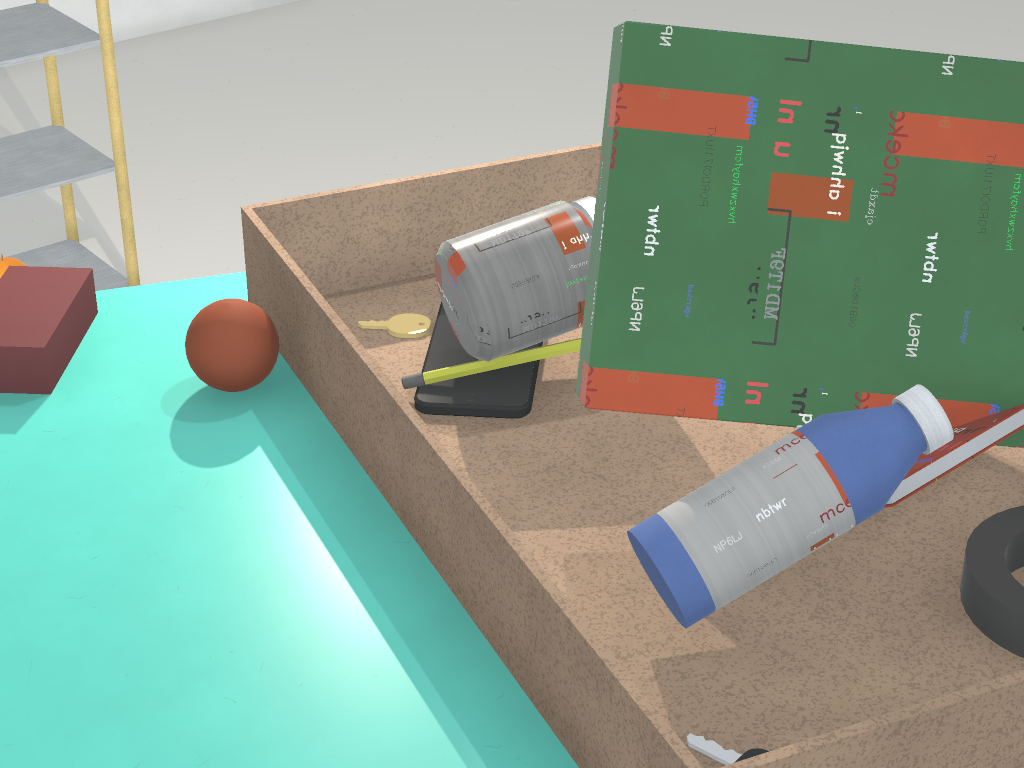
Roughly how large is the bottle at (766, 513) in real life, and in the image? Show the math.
Actual size: about 15.3 cm
Edge pixels: (652, 582), (942, 408)
Size in pixels = sqrt((942 - 652)^2 + (582 - 408)^2) = 338 px
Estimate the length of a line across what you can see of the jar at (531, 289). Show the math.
Actual size: about 7.6 cm
Edge pixels: (507, 219), (549, 338)
Size in pixels = sqrt((549 - 507)^2 + (338 - 219)^2) = 126 px
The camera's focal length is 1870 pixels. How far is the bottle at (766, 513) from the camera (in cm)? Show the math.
Depth = focal length * actual size / size in pixels = 1870 * 15.3 / 338 = 84.6 cm
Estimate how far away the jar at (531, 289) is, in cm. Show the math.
Depth = focal length * actual size / size in pixels = 1870 * 7.6 / 126 = 112.8 cm
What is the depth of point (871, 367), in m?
0.945
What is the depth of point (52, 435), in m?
1.099
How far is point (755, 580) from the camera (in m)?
0.833
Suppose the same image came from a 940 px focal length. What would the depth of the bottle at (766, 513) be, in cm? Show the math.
Depth = focal length * actual size / size in pixels = 940 * 15.3 / 338 = 42.6 cm
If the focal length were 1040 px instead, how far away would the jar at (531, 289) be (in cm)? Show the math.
Depth = focal length * actual size / size in pixels = 1040 * 7.6 / 126 = 62.7 cm
